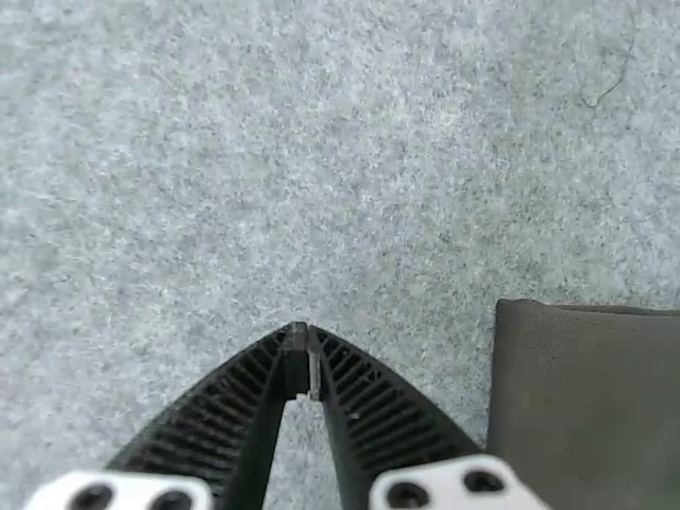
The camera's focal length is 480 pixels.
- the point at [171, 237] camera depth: 15.8 centimetres
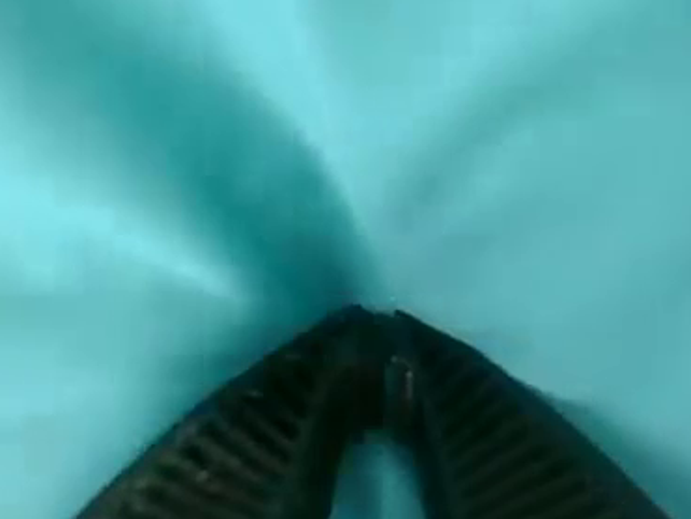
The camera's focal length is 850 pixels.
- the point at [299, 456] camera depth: 10.0 centimetres
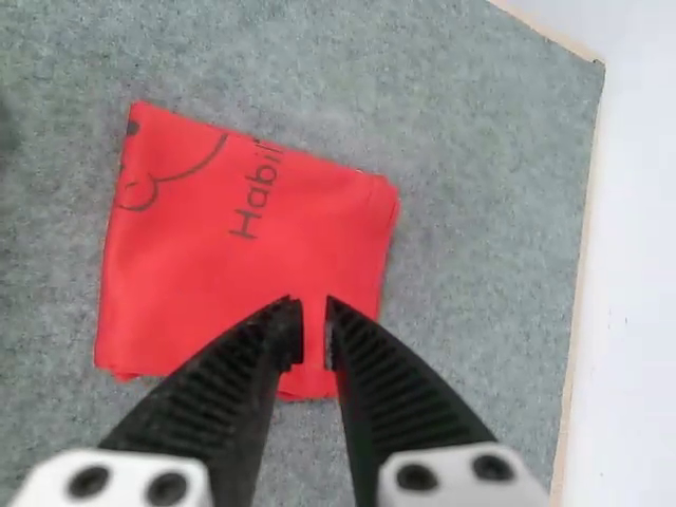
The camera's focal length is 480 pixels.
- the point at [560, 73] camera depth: 43.5 centimetres
